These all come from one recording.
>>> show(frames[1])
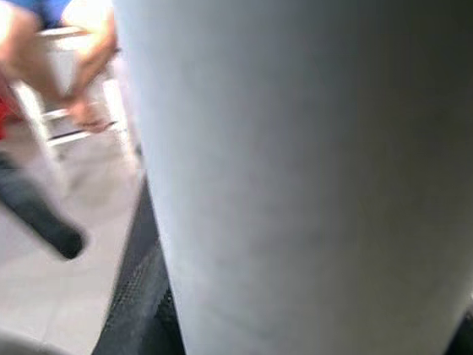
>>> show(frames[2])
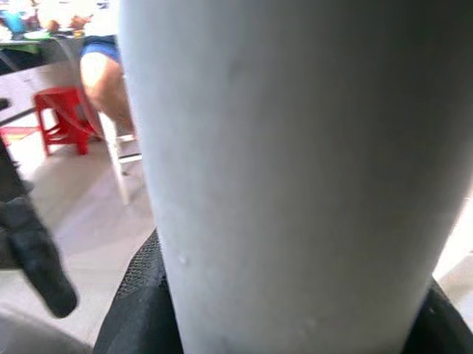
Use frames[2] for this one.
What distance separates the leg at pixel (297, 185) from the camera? It's 4.6 centimetres away.
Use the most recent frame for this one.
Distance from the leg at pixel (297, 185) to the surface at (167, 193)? I'd say 2.4 centimetres.
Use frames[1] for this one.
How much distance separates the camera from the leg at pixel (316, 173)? Somewhere near 4.2 centimetres.
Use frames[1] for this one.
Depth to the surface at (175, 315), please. Somewhere near 6.2 centimetres.
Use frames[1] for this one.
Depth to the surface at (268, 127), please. Depth: 4.1 centimetres.
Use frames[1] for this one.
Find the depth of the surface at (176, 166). Roughly 4.9 centimetres from the viewpoint.
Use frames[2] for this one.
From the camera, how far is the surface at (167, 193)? 5.6 centimetres.
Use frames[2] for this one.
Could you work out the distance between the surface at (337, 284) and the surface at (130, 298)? Somewhere around 4.1 centimetres.
